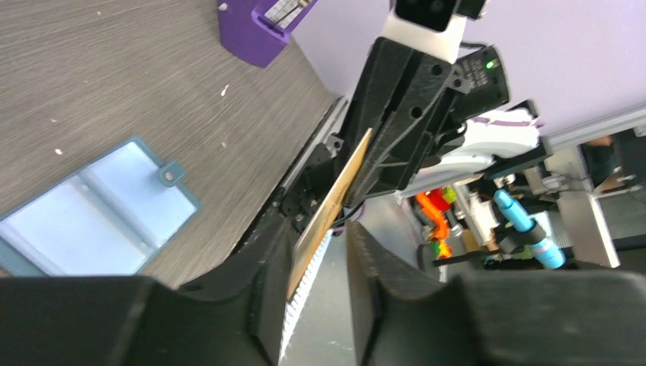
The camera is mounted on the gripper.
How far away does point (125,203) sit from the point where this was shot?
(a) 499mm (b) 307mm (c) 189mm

(b)

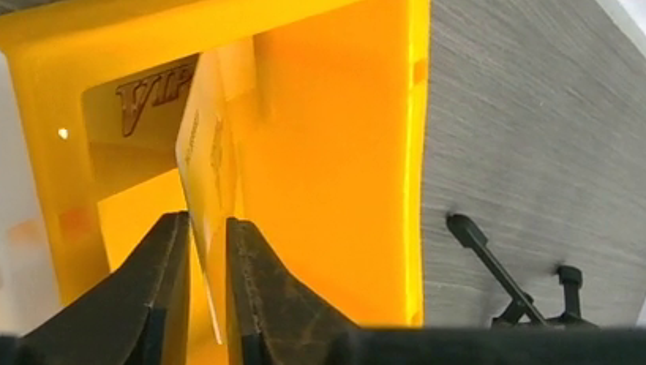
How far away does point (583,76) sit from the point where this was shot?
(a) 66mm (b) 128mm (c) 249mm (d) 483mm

(d)

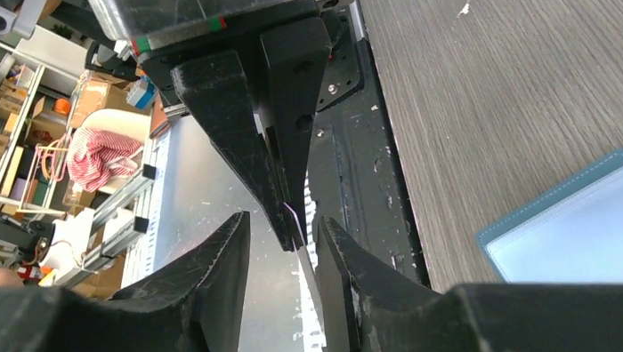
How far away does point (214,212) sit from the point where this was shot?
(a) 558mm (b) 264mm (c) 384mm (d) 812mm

(a)

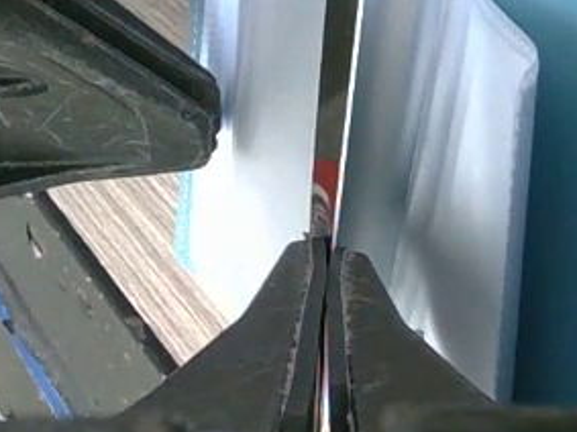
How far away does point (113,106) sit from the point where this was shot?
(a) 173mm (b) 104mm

(a)

